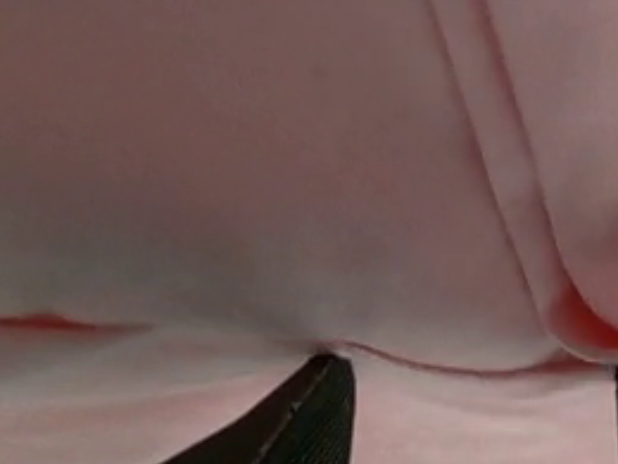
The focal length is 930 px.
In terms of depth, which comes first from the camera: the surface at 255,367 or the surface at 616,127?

The surface at 616,127 is nearer.

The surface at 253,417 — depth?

11.1 cm, roughly.

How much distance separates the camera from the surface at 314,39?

The depth is 12.4 cm.

